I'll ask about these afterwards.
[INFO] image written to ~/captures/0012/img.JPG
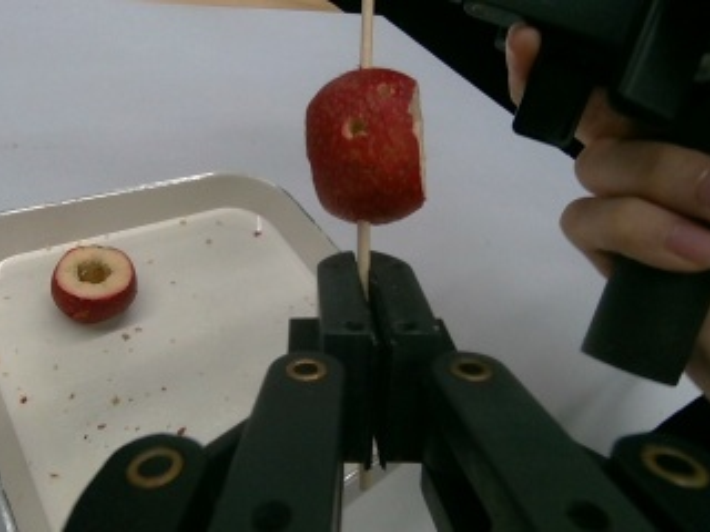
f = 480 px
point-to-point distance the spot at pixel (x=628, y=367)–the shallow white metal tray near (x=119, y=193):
19.6 cm
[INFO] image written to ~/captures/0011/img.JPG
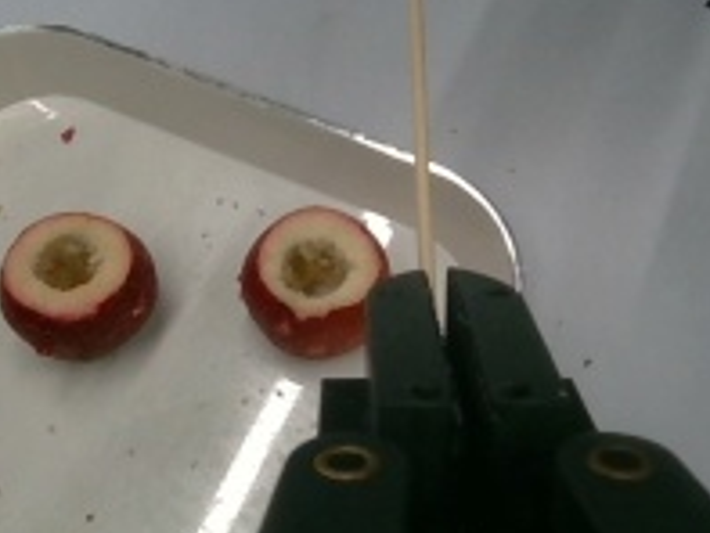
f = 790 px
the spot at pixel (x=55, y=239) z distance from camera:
16.1 cm
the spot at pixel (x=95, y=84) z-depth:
19.8 cm
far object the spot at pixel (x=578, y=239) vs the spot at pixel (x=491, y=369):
the spot at pixel (x=578, y=239)
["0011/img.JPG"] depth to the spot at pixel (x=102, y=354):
16.3 cm
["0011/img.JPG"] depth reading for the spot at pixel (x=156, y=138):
19.7 cm
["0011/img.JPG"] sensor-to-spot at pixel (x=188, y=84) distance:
18.6 cm
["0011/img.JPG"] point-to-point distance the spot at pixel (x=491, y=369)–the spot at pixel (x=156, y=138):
13.9 cm
